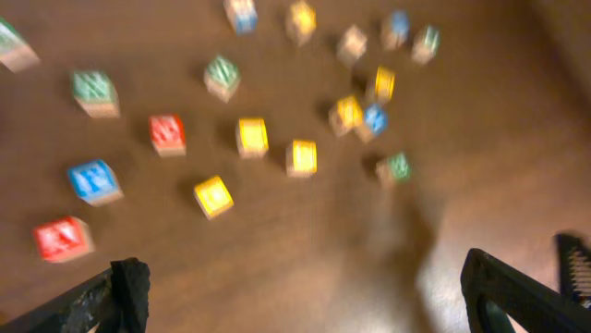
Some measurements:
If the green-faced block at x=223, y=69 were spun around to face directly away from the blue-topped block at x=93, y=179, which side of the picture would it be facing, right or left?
right

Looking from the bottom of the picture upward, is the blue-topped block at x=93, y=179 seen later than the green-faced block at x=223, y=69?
no

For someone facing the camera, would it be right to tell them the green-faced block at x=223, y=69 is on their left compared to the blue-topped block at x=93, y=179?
yes

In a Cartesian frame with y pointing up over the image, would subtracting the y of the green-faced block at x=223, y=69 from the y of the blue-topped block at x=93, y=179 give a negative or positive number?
negative

